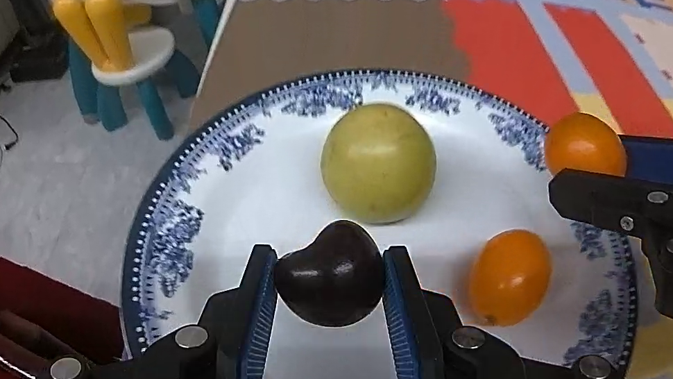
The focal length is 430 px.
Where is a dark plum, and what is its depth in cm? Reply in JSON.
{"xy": [329, 282], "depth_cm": 10.3}
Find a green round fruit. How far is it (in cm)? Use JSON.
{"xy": [377, 161], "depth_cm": 15.8}
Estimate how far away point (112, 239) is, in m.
0.987
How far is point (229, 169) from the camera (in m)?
0.195
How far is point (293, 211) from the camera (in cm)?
18.5
